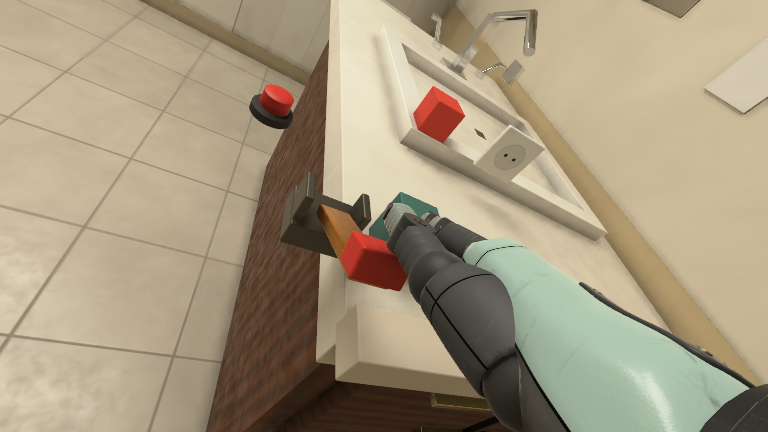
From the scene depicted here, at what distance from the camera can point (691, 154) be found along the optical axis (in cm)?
81.1

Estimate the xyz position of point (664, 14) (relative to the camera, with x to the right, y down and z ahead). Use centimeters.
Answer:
(78.9, -56.6, 97.9)

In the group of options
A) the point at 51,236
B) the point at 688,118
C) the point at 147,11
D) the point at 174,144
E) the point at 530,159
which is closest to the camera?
the point at 530,159

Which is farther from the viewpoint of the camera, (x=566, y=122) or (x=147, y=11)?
(x=147, y=11)

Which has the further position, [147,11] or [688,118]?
[147,11]

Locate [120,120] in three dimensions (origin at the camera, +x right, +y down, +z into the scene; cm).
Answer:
(-105.6, -38.3, 139.5)

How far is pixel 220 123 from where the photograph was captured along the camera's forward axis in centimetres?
171.2

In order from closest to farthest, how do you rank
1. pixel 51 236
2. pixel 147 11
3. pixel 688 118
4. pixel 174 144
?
pixel 688 118 → pixel 51 236 → pixel 174 144 → pixel 147 11

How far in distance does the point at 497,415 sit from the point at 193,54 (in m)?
2.37

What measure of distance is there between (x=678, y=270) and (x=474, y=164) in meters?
0.57

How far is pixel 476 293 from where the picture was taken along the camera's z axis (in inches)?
4.06

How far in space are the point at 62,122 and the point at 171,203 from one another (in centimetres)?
47.2

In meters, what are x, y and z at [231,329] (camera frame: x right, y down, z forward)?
(-0.470, 0.350, 1.074)

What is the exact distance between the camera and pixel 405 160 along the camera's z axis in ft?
1.83

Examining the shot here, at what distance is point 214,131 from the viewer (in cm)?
165.3

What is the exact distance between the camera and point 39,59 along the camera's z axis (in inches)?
53.86

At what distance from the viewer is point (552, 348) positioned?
78mm

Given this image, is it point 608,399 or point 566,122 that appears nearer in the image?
point 608,399

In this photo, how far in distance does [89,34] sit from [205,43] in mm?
600

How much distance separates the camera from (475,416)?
59.6 cm

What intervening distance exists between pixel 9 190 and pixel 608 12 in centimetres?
193.4

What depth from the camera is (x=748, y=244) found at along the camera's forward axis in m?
0.68

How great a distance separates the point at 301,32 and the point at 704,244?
2271 millimetres
